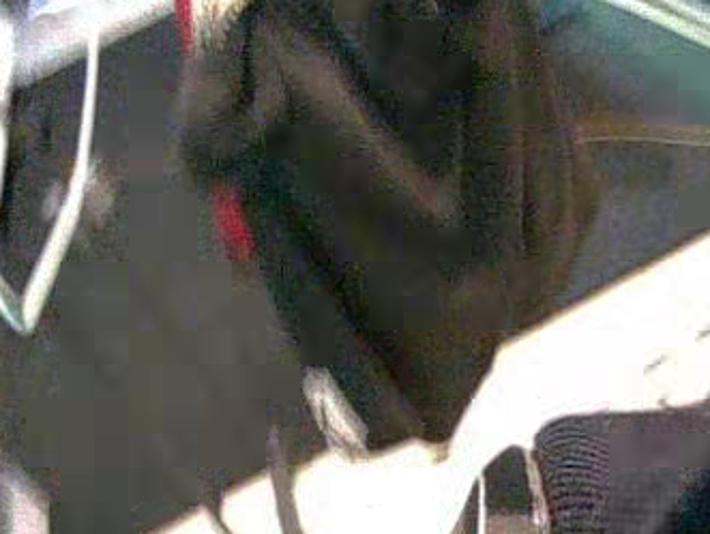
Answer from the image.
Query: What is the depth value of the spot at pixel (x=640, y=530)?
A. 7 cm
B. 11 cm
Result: A
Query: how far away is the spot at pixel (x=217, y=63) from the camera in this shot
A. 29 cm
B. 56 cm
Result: B
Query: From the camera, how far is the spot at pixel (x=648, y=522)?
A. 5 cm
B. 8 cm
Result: B
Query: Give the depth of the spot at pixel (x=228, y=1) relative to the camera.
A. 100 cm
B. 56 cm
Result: B
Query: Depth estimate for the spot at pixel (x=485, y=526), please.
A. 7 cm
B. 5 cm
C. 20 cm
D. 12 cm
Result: A
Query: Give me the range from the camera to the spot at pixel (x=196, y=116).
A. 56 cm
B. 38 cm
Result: A
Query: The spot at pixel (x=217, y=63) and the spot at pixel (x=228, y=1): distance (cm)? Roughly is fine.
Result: 4 cm.
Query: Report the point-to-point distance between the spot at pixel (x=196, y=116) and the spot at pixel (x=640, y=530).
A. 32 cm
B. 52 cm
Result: B
